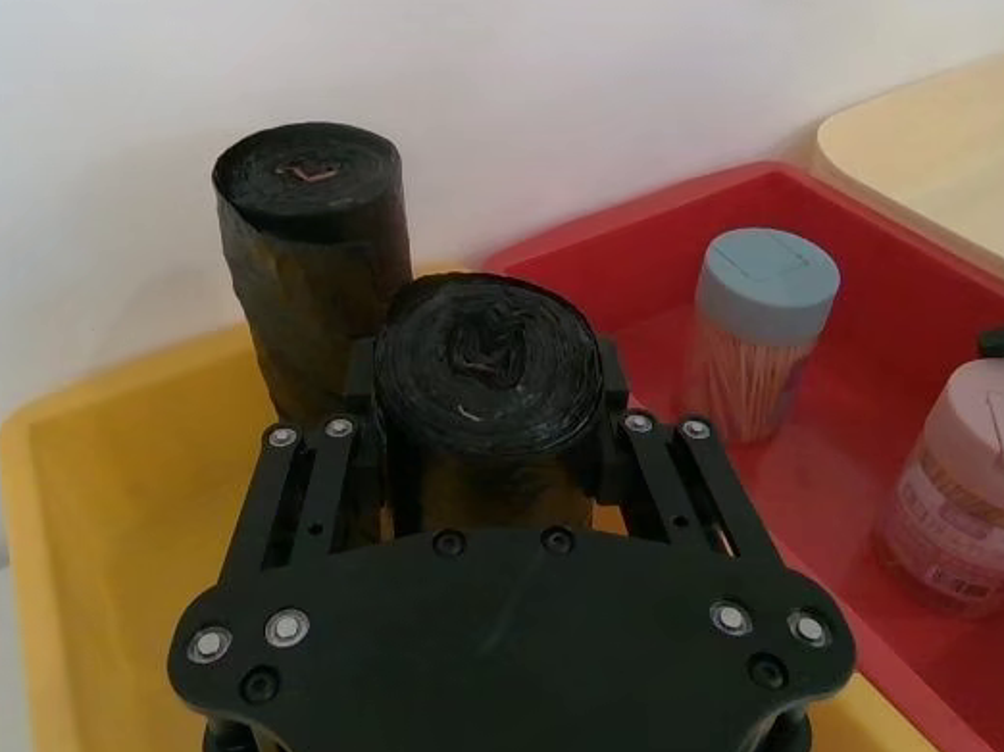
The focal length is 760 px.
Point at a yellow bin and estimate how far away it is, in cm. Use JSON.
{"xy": [127, 468], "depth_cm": 28.1}
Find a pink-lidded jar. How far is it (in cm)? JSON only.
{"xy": [970, 522], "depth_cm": 24.2}
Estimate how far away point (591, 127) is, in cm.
32.3
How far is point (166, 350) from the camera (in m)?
0.282
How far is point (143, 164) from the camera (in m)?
0.239
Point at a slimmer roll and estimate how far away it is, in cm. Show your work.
Position in the image: (306, 193)
Endpoints: (234, 284), (409, 258)
Apparent size = √((409 - 234)² + (284 - 258)²) = 177 px
True size ≈ 4.6 cm
Distance from the camera = focal length · true size / apparent size = 760 · 4.6 / 177 = 19.8 cm
